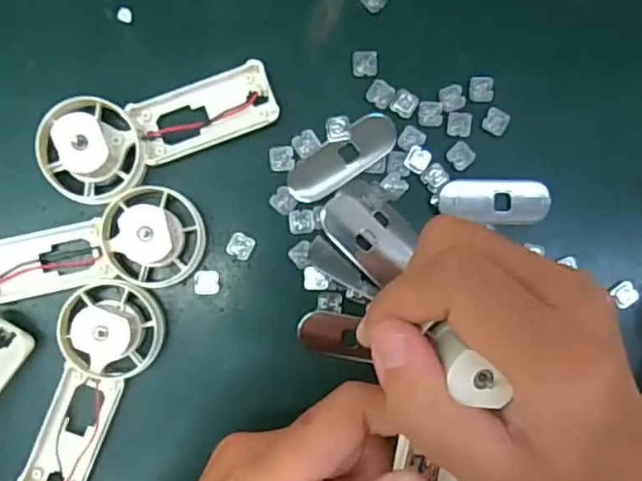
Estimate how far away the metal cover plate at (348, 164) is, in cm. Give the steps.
Edges: (291, 195), (393, 123)
Actual size ≈ 5.2 cm
Apparent size = √((393 - 291)² + (195 - 123)²) = 125 px
Focal length ≈ 620 px
Depth = focal length · actual size / apparent size = 620 · 5.2 / 125 = 25.8 cm
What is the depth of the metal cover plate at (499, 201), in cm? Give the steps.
Edges: (434, 203), (551, 203)
Actual size ≈ 5.0 cm
Apparent size = 551 - 434 = 117 px
Depth = focal length · actual size / apparent size = 620 · 5.0 / 117 = 26.5 cm
